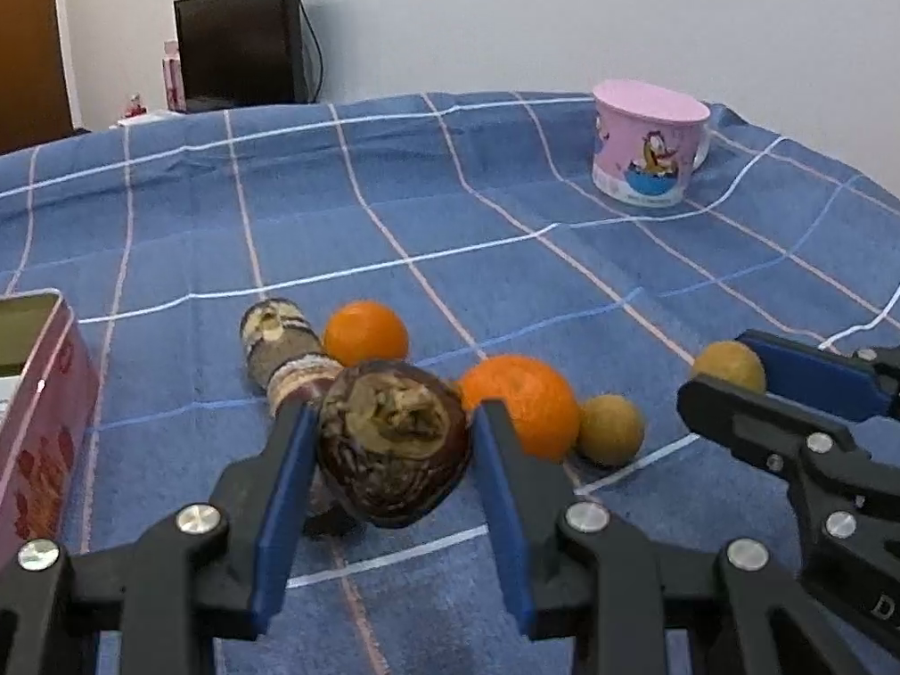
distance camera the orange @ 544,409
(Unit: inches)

6.8 in

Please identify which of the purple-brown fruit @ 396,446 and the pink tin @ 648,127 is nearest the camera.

the purple-brown fruit

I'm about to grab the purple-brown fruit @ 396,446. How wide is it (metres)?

0.037 m

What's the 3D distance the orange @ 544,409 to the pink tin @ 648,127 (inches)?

11.5 in

